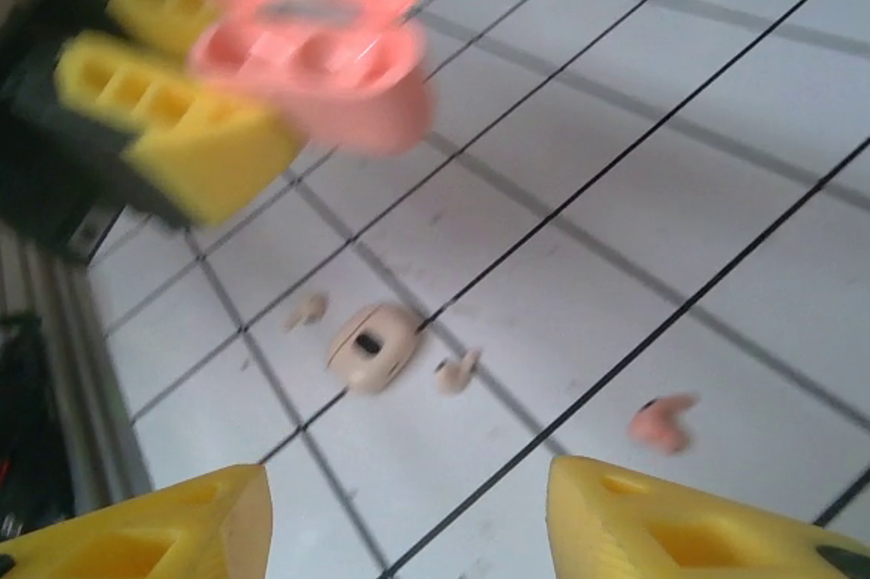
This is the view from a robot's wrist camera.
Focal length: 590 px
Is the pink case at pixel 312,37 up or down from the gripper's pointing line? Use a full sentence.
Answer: To aim directly at the pink case at pixel 312,37, the end effector must shift, in its own frame, up.
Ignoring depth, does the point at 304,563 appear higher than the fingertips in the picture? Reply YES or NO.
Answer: NO.
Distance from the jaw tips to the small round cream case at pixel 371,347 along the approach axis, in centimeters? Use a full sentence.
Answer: The axial distance from the jaws to the small round cream case at pixel 371,347 is 21.2 centimeters.
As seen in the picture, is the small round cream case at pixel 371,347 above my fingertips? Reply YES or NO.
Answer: YES.
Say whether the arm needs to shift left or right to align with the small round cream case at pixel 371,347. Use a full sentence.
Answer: In this image, the small round cream case at pixel 371,347 sits on the gripper's left.
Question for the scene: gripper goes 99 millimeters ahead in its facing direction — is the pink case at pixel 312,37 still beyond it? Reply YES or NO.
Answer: NO
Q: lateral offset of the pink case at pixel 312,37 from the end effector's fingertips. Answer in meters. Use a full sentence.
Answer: The lateral shift required before the jaws line up with the pink case at pixel 312,37 is 0.021 meters to the left.
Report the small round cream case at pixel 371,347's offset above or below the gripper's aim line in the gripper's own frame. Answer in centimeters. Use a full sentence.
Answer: The TCP, moving up or down in the end effector's frame to center on the small round cream case at pixel 371,347, needs to go 11.4 centimeters down.
